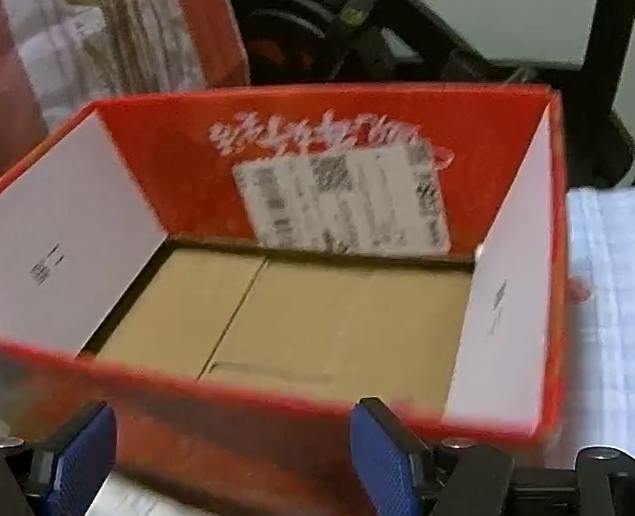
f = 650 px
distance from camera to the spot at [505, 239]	0.330m
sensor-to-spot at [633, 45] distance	1.062m
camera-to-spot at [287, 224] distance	0.432m
